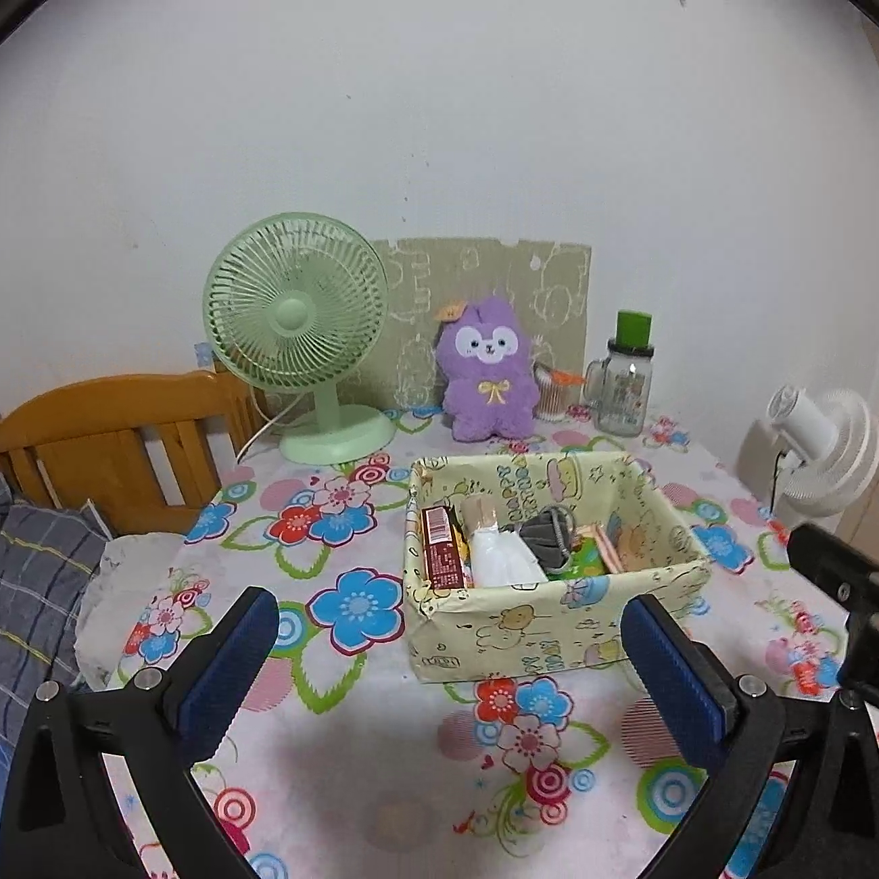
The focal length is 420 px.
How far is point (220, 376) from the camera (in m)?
0.610
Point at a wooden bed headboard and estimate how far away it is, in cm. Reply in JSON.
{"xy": [99, 413], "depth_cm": 61.6}
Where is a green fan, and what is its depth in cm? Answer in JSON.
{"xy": [294, 300], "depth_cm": 38.8}
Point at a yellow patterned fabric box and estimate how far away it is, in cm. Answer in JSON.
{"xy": [550, 627], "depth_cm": 23.3}
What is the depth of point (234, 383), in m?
0.617
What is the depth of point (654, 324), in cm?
65.2
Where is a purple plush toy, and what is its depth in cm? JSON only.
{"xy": [482, 352], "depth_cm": 56.8}
